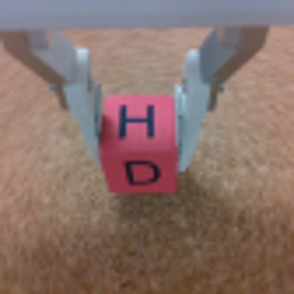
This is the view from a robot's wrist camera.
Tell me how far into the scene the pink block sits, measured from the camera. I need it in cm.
about 16.6 cm
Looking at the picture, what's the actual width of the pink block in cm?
about 3.2 cm
